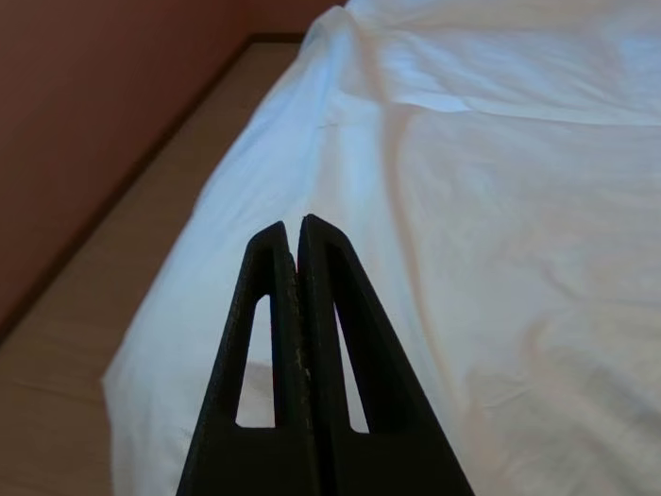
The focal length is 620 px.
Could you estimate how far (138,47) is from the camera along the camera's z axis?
166.7cm

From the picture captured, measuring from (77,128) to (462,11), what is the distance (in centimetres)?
92.9

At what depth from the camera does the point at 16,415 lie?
110.7cm

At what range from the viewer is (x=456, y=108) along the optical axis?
71.5cm

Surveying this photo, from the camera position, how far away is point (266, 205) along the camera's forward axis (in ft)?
1.90

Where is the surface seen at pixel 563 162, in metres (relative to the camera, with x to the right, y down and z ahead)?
(0.214, -0.078, 0.613)

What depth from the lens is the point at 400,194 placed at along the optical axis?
559 mm

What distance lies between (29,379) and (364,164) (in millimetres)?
929

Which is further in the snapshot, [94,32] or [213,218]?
[94,32]

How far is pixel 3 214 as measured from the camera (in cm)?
122.6

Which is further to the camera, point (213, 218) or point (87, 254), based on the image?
point (87, 254)

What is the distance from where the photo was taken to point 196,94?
2053 millimetres

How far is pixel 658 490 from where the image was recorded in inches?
16.37

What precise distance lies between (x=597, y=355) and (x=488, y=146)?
267 mm

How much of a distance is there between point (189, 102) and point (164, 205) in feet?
1.91

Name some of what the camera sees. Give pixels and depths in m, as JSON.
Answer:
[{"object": "duvet", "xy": [578, 251], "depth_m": 0.508}]

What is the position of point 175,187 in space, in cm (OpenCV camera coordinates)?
(-41.5, -16.1, 161.9)

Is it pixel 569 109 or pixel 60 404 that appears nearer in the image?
pixel 569 109
